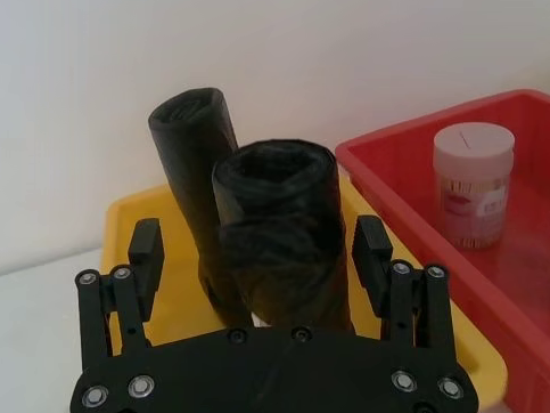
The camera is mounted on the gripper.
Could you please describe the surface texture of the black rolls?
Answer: Wrinkled and slightly shiny
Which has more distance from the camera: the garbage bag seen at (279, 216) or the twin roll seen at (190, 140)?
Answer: the twin roll
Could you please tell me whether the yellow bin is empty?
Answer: No, the yellow bin is not empty.
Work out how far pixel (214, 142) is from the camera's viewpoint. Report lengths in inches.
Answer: approx. 8.6 inches
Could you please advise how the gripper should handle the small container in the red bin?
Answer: Grasp it gently around its sides and keep it upright while lifting.
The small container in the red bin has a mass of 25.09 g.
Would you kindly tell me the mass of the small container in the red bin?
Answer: 25.09 g
